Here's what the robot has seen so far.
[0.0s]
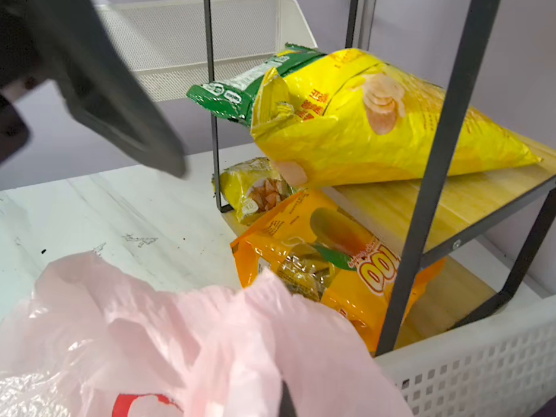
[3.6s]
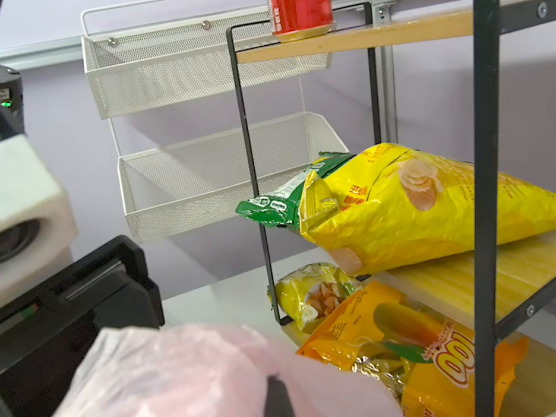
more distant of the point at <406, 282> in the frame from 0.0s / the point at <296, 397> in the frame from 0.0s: the point at <406, 282> in the frame from 0.0s
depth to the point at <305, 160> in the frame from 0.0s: 244 millimetres
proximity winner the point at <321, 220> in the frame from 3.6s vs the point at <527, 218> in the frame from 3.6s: the point at <321, 220> in the frame from 3.6s
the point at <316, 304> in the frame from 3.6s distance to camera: 496 millimetres
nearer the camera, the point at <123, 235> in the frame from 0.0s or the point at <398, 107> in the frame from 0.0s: the point at <398, 107> in the frame from 0.0s
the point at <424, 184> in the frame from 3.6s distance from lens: 279 millimetres
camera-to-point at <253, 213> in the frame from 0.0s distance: 476 millimetres
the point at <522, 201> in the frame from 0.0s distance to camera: 308 millimetres
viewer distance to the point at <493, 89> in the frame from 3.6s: 198 millimetres
